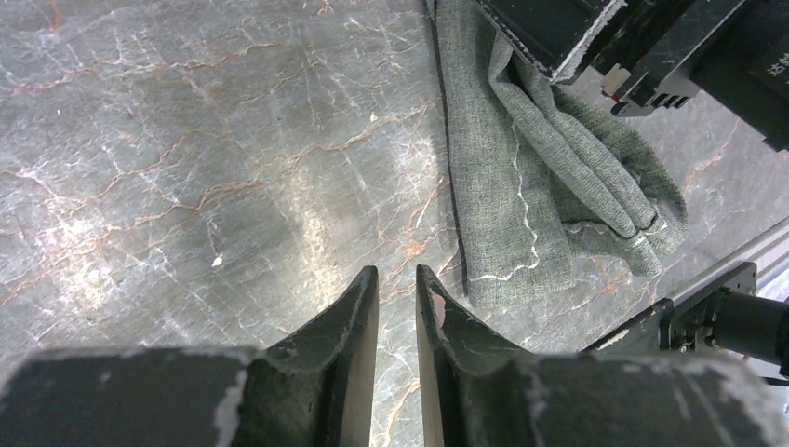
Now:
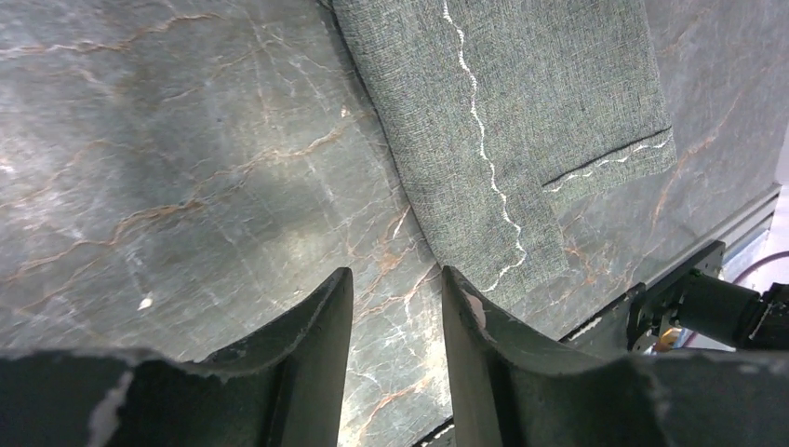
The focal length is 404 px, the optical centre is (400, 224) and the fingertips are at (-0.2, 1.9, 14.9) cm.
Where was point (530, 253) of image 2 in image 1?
[543, 262]
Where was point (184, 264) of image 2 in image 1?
[248, 231]
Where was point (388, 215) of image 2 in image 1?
[411, 205]
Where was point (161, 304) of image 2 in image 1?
[229, 263]
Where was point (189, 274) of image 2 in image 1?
[251, 240]
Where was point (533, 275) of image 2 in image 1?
[543, 282]
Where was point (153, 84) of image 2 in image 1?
[234, 91]
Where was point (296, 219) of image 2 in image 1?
[335, 202]
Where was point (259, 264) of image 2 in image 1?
[305, 237]
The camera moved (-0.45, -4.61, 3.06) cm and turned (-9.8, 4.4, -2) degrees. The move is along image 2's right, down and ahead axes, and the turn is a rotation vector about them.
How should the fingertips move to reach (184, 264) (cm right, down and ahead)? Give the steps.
Same point in image 1: (248, 231)
Lens distortion: small
Corrected for the turn = (248, 231) rotated by (9.8, -4.4, 2) degrees = (210, 154)
Parallax in y = 154 - 264 = -110 px
Pixels from centre = 154 - 224 = -70 px
Depth = (focal length × move down - pixels from centre × move ahead) / parallax = (404 × (-4.61) - (-70) × 3.06) / (-110) = (-1862.44 - (-214.2)) / (-110) = -1648.24 / (-110) = 15.0 cm
Right of the camera = (x - centre x) × depth / focal length = (184 - 400) × 15.0 / 404 = -8.0 cm
Down from the camera = (y - centre y) × depth / focal length = (264 - 224) × 15.0 / 404 = 1.5 cm
From the fingertips = (right, down, depth) - fingertips = (-8.0, 1.5, 15.0) - (-0.2, 1.9, 14.9) = (-7.8, -0.4, 0.1) cm
Between the fingers? no
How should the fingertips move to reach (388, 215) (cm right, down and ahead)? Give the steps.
Same point in image 1: (411, 205)
Lens distortion: small
Corrected for the turn = (411, 205) rotated by (9.8, -4.4, 2) degrees = (382, 134)
Parallax in y = 134 - 215 = -81 px
Pixels from centre = 134 - 224 = -90 px
Depth = (focal length × move down - pixels from centre × move ahead) / parallax = (404 × (-4.61) - (-90) × 3.06) / (-81) = (-1862.44 - (-275.4)) / (-81) = -1587.04 / (-81) = 19.6 cm
Right of the camera = (x - centre x) × depth / focal length = (388 - 400) × 19.6 / 404 = -0.6 cm
Down from the camera = (y - centre y) × depth / focal length = (215 - 224) × 19.6 / 404 = -0.4 cm
From the fingertips = (right, down, depth) - fingertips = (-0.6, -0.4, 19.6) - (-0.2, 1.9, 14.9) = (-0.4, -2.3, 4.7) cm
Between the fingers? no
